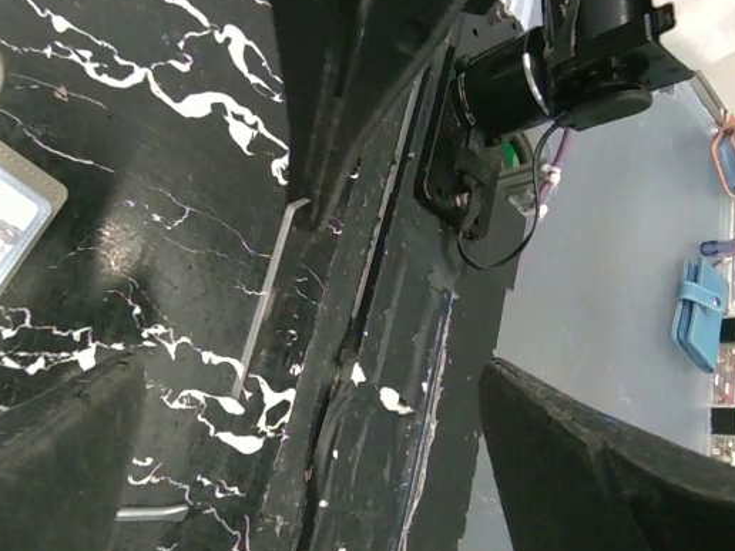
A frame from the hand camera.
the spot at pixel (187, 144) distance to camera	29.7 centimetres
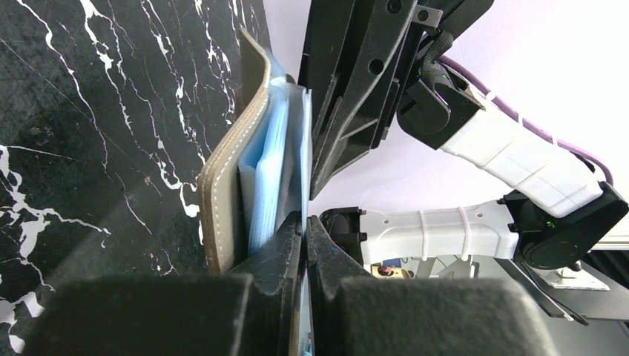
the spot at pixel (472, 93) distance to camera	29.7 centimetres
